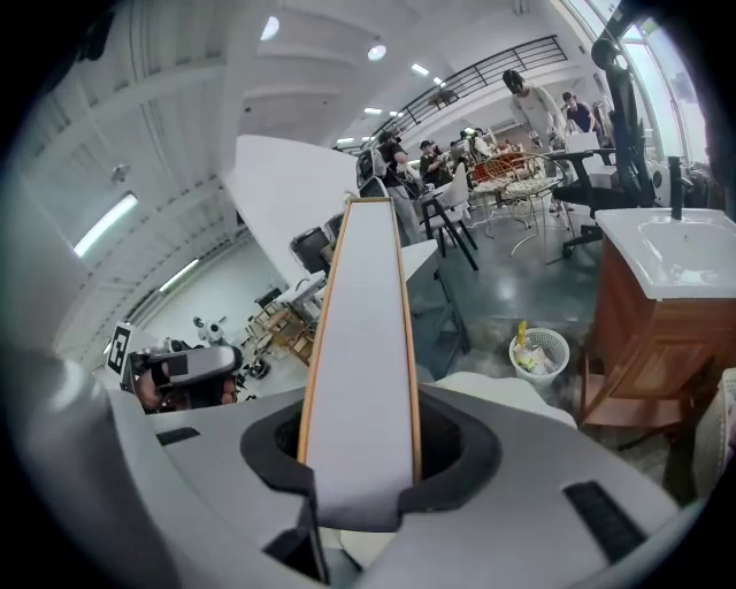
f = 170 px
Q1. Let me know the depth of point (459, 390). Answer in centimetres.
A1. Estimated at 62.5 centimetres.

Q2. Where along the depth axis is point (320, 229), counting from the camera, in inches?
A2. It's about 103.2 inches away.

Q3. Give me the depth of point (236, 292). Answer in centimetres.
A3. Around 387.8 centimetres.

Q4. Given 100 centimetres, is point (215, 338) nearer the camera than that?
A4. No

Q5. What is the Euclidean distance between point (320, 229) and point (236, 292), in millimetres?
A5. 3190 millimetres or so.

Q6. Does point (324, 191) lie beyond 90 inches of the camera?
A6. Yes

